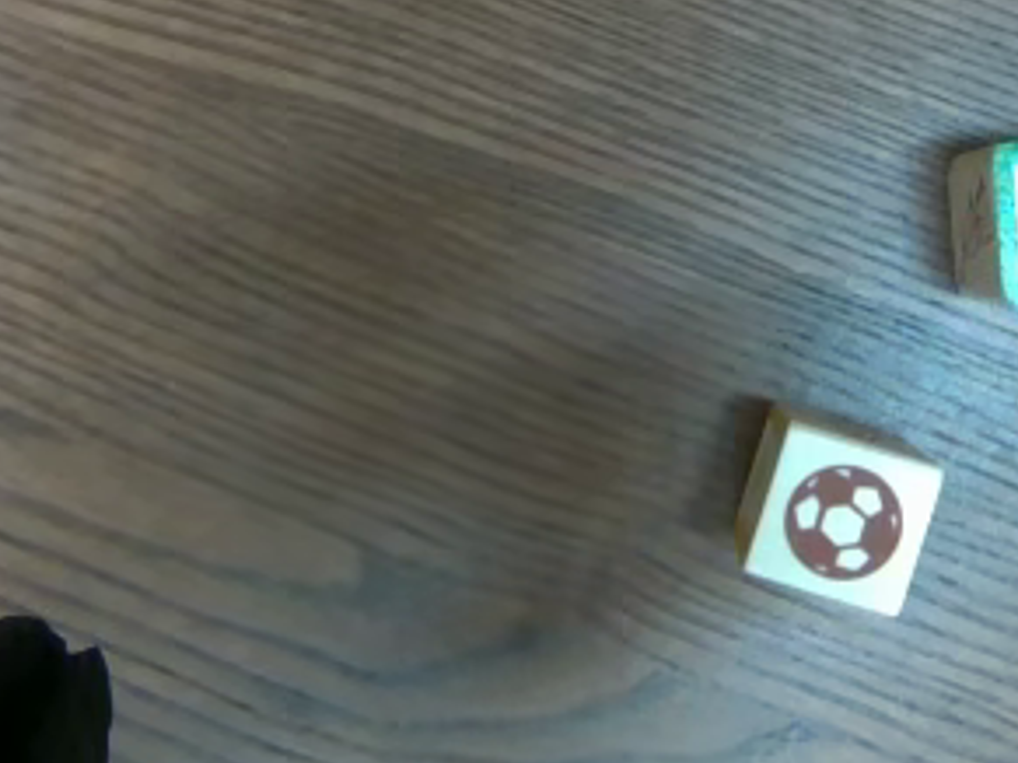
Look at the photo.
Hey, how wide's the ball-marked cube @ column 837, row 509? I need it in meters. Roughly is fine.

0.03 metres

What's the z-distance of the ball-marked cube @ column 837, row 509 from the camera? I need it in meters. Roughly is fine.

0.21 metres

